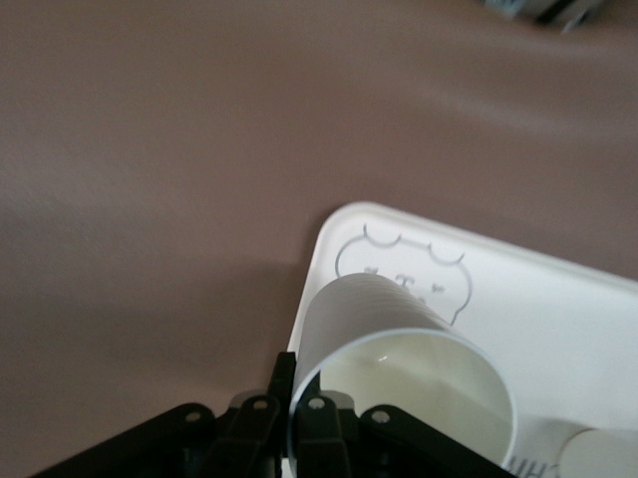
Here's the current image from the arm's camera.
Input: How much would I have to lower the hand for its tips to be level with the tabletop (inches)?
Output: 4.1 in
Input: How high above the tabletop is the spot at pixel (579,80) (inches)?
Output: 0.0 in
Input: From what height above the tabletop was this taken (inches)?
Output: 10.6 in
